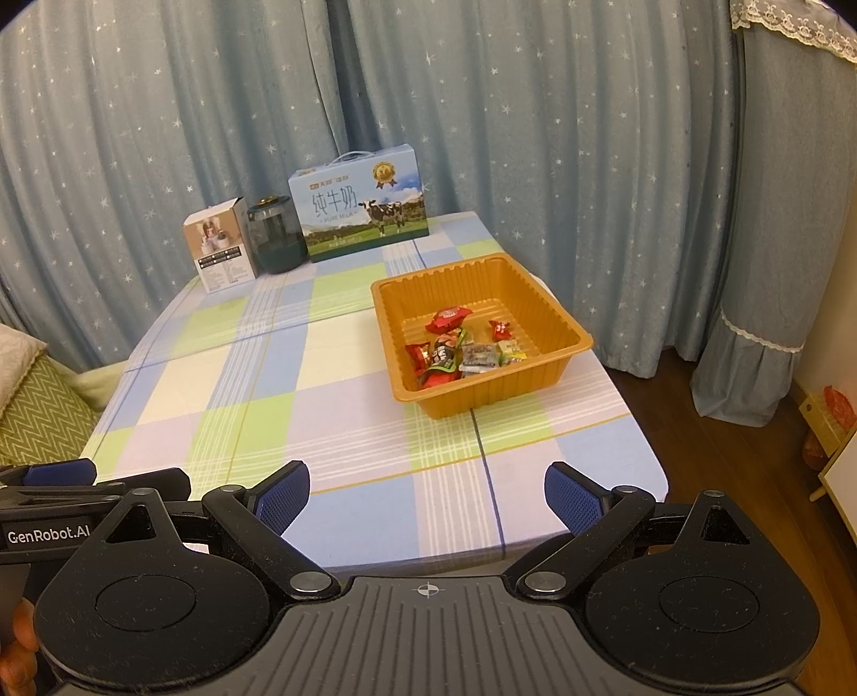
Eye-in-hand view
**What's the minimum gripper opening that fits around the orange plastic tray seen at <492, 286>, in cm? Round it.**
21 cm

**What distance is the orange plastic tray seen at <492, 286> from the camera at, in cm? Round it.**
61 cm

